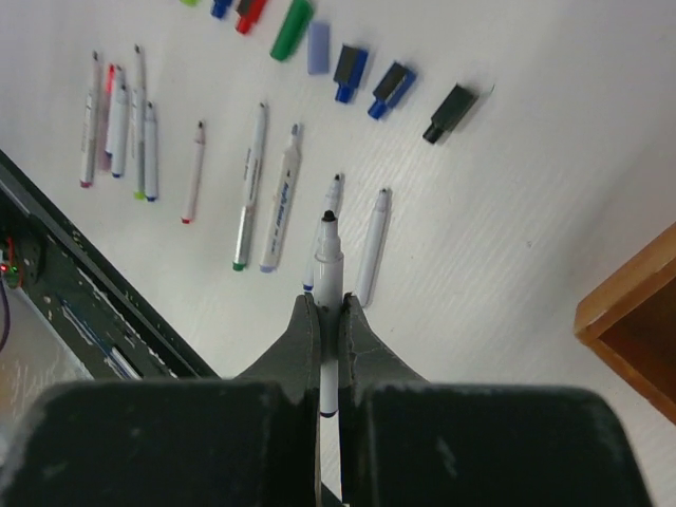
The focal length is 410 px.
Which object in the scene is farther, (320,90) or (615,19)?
(320,90)

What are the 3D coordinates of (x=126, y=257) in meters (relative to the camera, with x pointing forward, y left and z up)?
(0.424, 0.219, -0.002)

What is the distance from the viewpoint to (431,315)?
0.26m

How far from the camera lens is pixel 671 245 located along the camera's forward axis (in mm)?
167

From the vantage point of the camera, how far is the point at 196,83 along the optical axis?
1.080ft

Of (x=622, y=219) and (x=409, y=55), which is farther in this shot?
(x=409, y=55)

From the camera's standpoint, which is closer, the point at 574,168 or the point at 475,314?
the point at 574,168

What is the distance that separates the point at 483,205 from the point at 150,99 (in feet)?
0.98

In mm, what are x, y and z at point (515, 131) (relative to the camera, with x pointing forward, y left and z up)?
(217, -94, 65)

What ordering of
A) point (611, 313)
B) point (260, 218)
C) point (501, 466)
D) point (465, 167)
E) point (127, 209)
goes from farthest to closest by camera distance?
point (127, 209) → point (260, 218) → point (465, 167) → point (611, 313) → point (501, 466)

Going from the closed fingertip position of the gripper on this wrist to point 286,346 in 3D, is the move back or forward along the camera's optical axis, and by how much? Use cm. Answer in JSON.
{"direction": "back", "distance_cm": 5.4}

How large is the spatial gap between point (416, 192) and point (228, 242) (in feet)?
0.55

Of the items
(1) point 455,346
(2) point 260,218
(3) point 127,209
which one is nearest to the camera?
(1) point 455,346

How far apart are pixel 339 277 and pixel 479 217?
5.43 inches

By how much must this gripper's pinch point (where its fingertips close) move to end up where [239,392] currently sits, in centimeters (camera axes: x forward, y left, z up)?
(-11.5, 0.6, 0.5)

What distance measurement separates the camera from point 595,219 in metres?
0.20

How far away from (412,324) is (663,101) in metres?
0.17

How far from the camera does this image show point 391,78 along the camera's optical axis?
0.23 m

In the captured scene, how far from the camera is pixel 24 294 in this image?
55.9 centimetres

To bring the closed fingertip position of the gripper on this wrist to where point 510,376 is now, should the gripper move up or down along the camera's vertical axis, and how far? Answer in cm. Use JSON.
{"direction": "down", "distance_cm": 5.5}

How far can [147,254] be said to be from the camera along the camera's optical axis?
1.325 ft

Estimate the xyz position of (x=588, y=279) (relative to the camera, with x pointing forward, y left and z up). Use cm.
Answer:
(21.2, -13.0, -1.3)

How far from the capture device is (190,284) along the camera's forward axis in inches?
14.87

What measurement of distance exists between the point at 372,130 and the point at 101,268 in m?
0.37

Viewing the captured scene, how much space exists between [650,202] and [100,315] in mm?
510

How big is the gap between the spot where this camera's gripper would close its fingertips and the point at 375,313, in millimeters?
137

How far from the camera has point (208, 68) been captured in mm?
320
